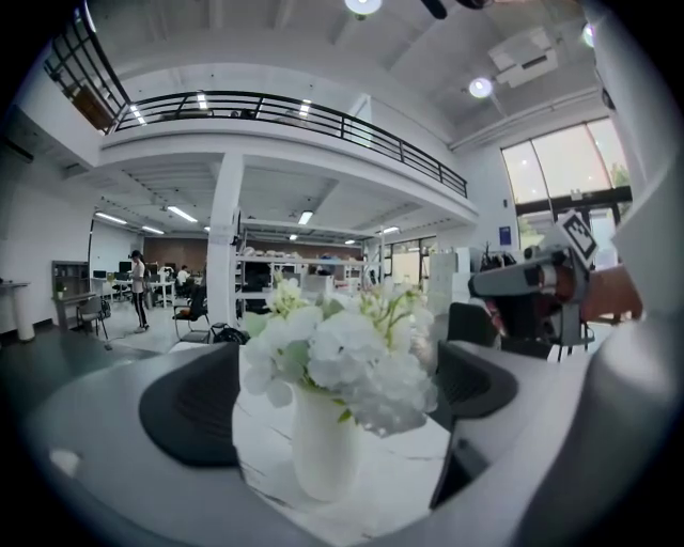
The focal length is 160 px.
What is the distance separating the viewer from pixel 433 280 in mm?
4720

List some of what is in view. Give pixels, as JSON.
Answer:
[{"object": "small white vase", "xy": [323, 449]}]

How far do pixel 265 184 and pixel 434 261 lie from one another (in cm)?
495.7

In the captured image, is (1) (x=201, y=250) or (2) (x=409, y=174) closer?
(2) (x=409, y=174)

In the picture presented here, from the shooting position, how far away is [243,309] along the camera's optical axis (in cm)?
208.2

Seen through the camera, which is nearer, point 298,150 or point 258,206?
point 298,150

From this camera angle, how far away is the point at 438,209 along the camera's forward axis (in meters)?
3.06

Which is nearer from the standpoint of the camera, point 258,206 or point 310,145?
point 310,145

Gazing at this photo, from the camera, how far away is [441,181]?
3255mm

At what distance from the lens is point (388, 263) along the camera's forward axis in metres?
7.27

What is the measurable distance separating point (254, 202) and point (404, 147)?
359.5 cm

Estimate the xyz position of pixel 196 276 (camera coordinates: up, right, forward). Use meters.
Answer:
(-0.294, -5.550, 4.796)

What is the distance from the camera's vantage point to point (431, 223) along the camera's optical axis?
5008 mm

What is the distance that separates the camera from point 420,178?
2518mm

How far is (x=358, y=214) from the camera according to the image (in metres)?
4.57

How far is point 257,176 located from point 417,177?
2.80 m

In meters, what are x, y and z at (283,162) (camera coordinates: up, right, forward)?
(1.323, -0.754, 1.738)

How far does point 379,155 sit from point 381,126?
1.48 m
